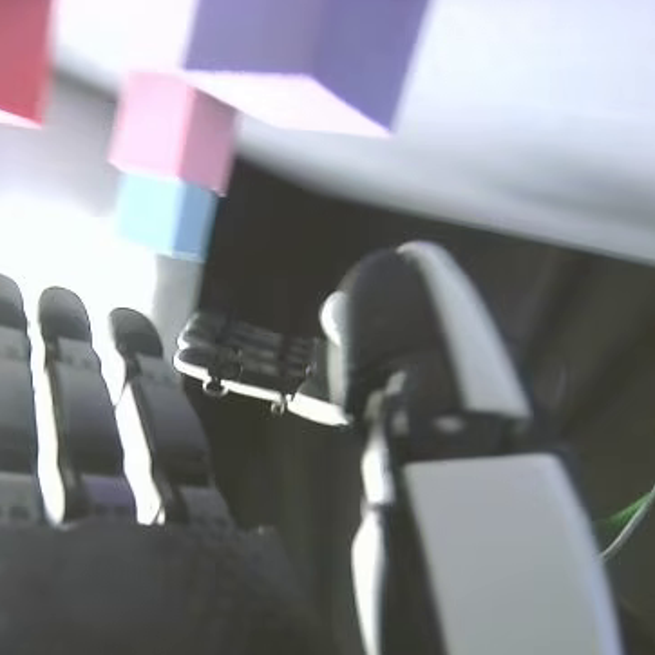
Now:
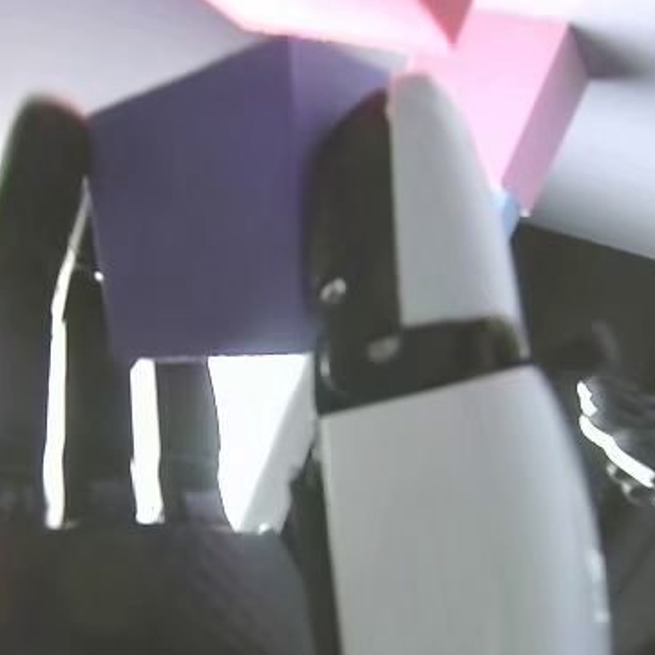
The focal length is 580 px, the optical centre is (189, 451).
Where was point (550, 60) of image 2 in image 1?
[184, 95]
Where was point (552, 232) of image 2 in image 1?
[346, 200]
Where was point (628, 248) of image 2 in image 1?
[398, 206]
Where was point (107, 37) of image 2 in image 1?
out of view
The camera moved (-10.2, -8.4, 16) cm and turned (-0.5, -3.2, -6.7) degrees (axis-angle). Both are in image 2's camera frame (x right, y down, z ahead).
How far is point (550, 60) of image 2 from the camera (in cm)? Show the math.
In image 1: (184, 95)
Lens distortion: too large to triangulate
Depth by eye ≈ 22.7 cm
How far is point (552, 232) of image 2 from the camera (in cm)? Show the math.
In image 1: (346, 200)
Lens distortion: too large to triangulate
Depth by eye ≈ 63.2 cm
